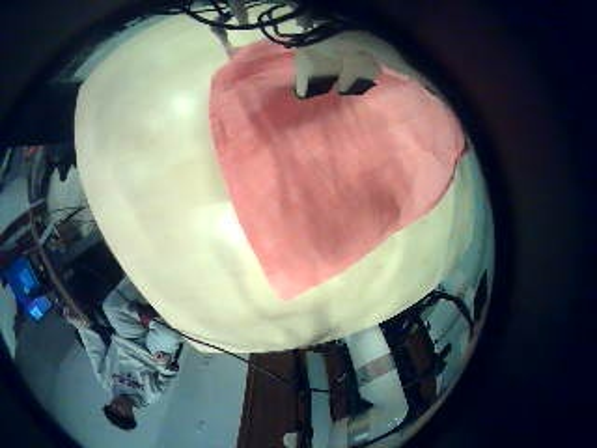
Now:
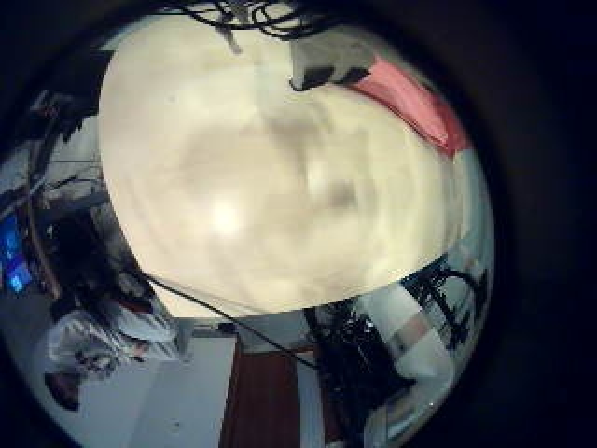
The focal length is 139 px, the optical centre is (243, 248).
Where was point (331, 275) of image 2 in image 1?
[307, 335]
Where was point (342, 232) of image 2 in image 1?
[313, 318]
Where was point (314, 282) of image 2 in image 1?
[295, 339]
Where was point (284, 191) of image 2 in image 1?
[268, 305]
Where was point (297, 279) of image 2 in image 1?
[283, 338]
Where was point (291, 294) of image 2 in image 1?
[280, 344]
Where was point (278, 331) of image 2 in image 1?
hidden
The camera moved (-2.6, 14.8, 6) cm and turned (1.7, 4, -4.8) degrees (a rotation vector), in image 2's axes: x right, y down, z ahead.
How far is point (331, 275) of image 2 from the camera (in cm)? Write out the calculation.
Same point in image 1: (307, 335)
Lens distortion: too large to triangulate
Depth ≈ 16.9 cm
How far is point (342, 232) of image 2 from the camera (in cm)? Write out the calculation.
Same point in image 1: (313, 318)
Lens distortion: too large to triangulate
Depth ≈ 14.2 cm
